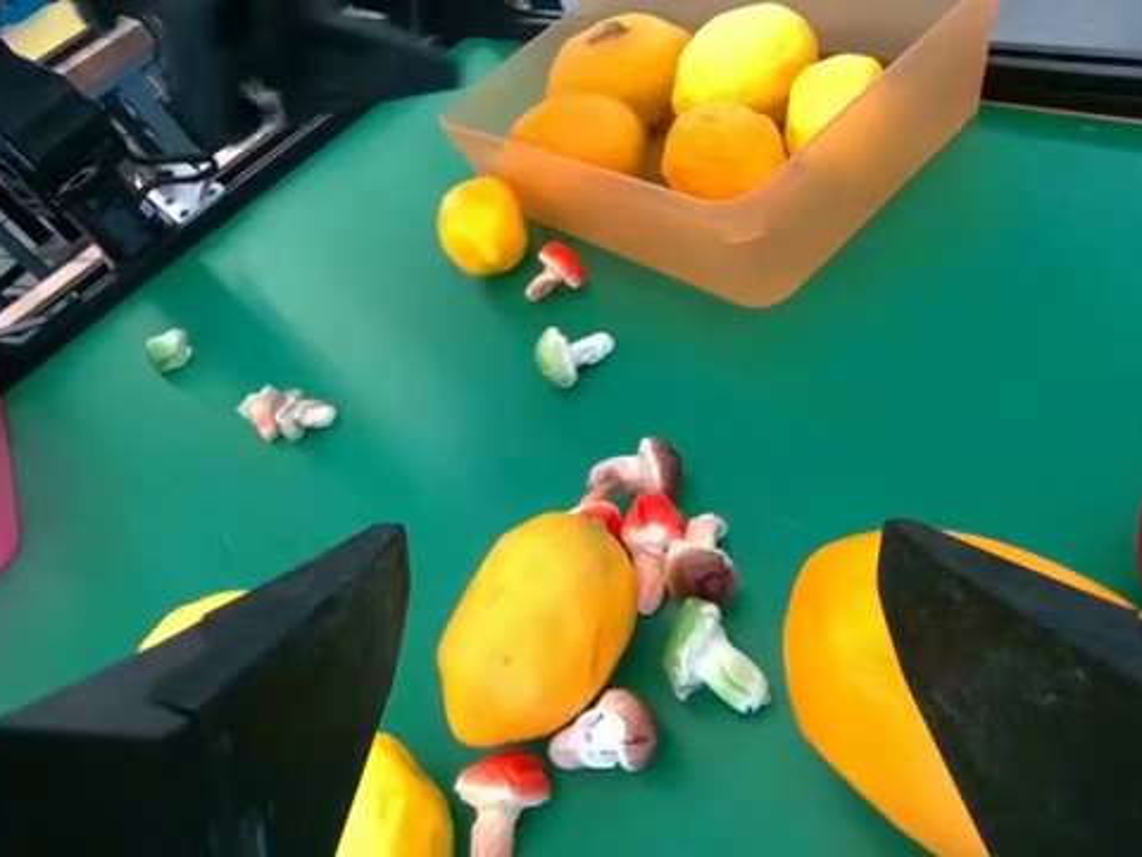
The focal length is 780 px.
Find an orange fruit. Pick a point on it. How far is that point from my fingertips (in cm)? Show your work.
Where the fingertips would meet: at (655, 557), depth ≈ 10.9 cm
Orange fruit: at (584, 127), depth ≈ 41.5 cm
Ahead = object depth - fingertip depth = 41.5 - 10.9 = 30.6 cm
Right of the fingertips ≈ -0.8 cm
Down from the fingertips ≈ -17.7 cm
Straight-line distance = √(ahead² + right² + down²) = √(30.6² + (-0.8)² + (-17.7)²) = 35.4 cm
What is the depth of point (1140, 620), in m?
0.07
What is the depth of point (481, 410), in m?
0.39
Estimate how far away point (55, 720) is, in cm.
5.7
